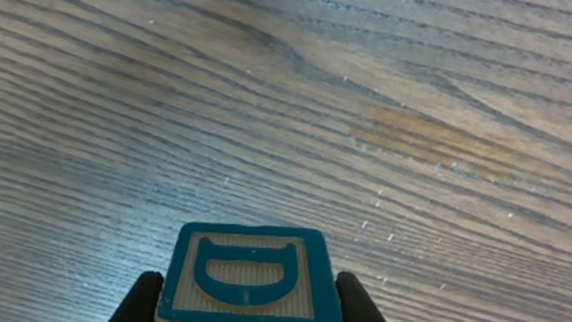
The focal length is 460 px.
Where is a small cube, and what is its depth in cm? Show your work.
Position in the image: (248, 311)
Opposite edges: (157, 306), (339, 306)
Apparent size = 339 - 157 = 182 px
Physical size ~ 3.1 cm
Distance from the camera = focal length * physical size / apparent size = 460 * 3.1 / 182 = 7.8 cm
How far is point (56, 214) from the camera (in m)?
0.182
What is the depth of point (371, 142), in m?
0.173
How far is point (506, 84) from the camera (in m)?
0.165
